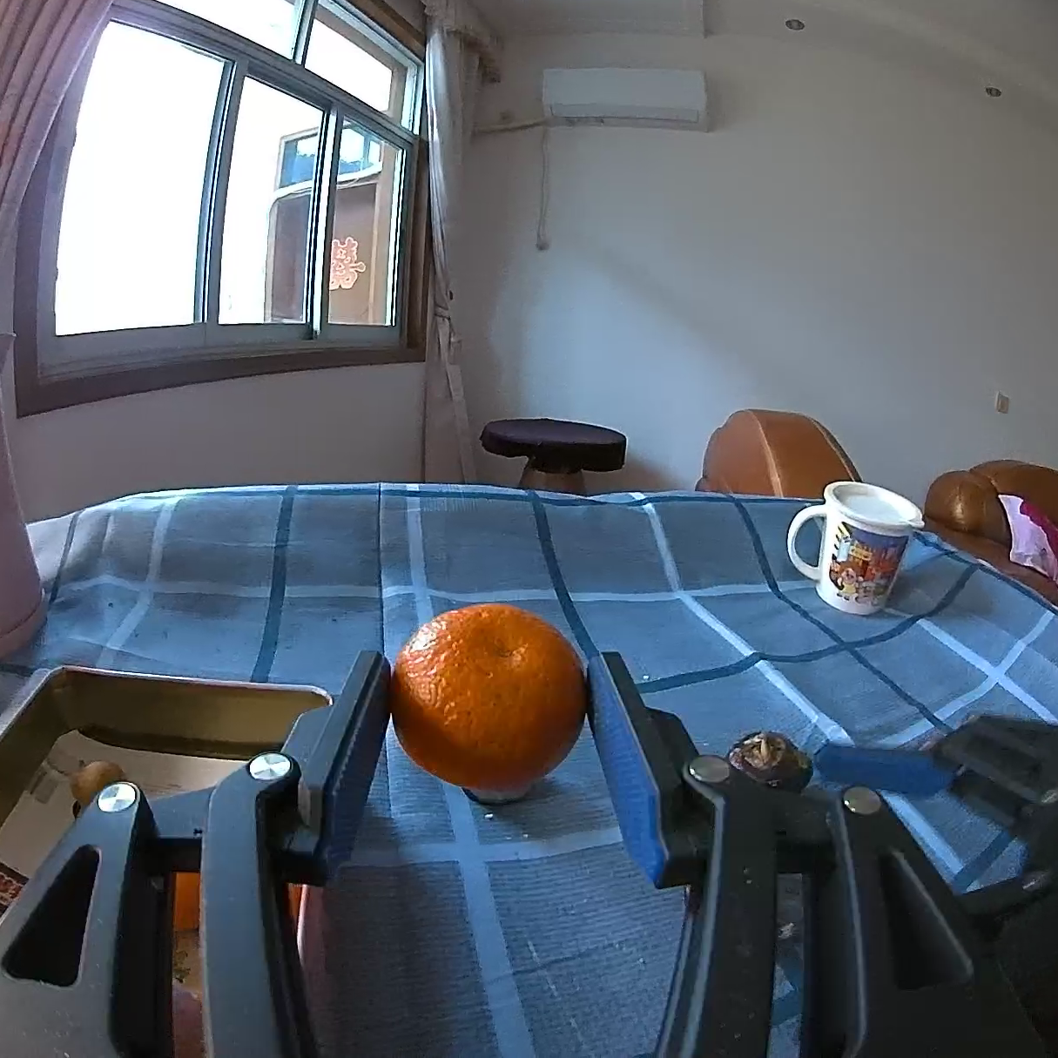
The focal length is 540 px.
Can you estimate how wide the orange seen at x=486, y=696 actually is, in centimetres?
Approximately 4.4 cm.

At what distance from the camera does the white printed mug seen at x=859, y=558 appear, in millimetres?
It's 373 mm away.

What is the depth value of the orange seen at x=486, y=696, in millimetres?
About 107 mm.

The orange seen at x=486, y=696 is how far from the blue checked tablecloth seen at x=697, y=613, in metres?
Roughly 0.326 m in a straight line.

